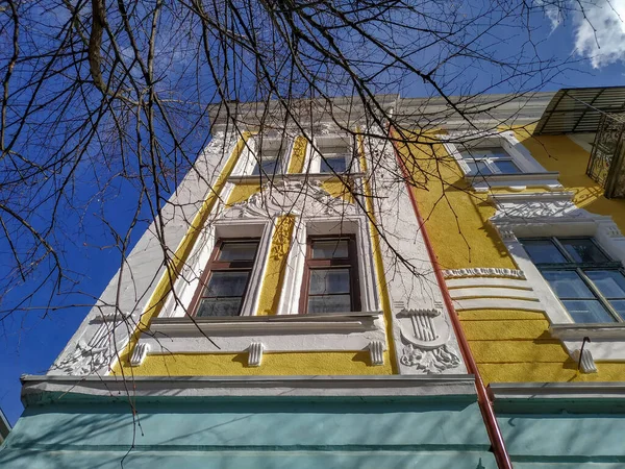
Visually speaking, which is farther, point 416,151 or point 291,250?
point 416,151

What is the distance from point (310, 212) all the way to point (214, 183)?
2412 mm

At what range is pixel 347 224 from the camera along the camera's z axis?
7090 millimetres

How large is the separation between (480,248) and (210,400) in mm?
4586

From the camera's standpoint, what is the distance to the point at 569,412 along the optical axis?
12.4 ft

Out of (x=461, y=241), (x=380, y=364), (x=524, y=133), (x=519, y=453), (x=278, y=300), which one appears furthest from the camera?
(x=524, y=133)

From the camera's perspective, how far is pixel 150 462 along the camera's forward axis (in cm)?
361

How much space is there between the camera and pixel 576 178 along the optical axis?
841 centimetres

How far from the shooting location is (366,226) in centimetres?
680

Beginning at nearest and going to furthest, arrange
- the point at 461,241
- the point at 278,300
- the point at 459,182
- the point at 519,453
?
the point at 519,453 < the point at 278,300 < the point at 461,241 < the point at 459,182

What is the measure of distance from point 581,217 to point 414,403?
17.3 ft

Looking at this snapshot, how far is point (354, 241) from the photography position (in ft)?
22.5

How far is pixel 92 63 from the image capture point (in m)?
3.20

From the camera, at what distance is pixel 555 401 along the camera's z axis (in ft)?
12.5

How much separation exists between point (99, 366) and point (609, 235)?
25.5 ft

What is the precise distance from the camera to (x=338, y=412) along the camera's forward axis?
388 cm

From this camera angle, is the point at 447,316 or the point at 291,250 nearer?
the point at 447,316

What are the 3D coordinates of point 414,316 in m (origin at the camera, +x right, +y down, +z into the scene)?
(1.25, 1.01, 4.92)

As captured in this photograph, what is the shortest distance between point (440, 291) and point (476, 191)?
11.4 feet

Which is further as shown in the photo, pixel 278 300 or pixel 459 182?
pixel 459 182

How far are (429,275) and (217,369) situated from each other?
307 cm

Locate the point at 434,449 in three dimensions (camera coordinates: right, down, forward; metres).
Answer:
(1.08, 1.90, 3.52)

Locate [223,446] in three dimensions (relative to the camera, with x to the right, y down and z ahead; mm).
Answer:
(-821, 1955, 3678)
